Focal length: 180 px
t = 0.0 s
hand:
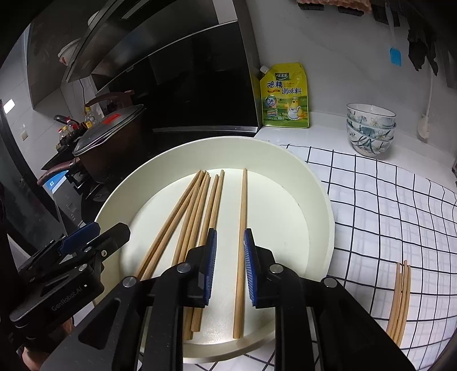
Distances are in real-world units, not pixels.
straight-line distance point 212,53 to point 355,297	53.2cm.
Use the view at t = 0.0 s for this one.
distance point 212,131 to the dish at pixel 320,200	41.7cm.
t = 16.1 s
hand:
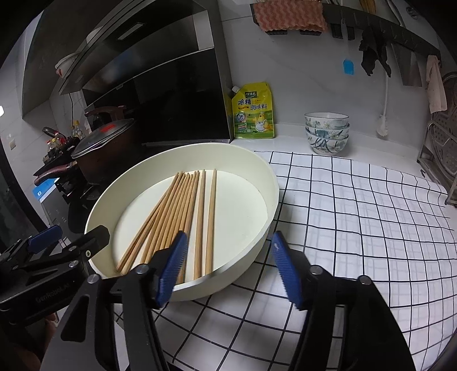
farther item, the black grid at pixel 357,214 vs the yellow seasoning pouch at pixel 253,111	The yellow seasoning pouch.
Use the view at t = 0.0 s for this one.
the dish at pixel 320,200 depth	15.5cm.
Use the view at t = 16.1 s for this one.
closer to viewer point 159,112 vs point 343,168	Point 343,168.
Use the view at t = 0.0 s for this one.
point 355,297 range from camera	13.5cm.
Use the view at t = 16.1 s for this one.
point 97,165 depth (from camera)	30.2cm.
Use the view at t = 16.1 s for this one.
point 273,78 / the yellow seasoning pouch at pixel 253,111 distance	12.4cm.
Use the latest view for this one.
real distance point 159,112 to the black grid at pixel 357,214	65.0cm.
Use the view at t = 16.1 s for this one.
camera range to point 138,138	38.8cm.
